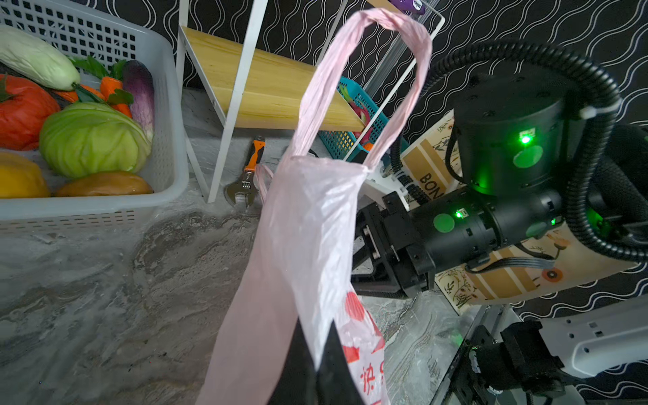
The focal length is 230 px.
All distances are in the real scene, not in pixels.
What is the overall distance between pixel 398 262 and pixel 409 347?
0.318 metres

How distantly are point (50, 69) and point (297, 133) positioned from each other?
1.327 ft

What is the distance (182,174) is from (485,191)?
0.973ft

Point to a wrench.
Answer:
[250, 171]

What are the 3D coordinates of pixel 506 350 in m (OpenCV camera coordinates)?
(0.326, 0.261, 0.393)

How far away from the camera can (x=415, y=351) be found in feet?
1.320

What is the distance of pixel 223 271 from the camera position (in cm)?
32.2

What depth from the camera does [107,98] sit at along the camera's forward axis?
0.348 m

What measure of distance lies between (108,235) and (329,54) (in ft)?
1.101

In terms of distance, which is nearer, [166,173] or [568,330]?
[166,173]

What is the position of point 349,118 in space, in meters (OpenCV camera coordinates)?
(0.062, -0.133, 0.450)

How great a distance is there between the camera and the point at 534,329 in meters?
0.362

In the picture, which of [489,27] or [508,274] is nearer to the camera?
[508,274]

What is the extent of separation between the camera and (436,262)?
186 mm

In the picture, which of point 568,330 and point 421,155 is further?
point 421,155

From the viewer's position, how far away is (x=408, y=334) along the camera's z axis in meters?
0.416

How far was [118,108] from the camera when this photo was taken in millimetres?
339

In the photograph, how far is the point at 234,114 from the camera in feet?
0.859
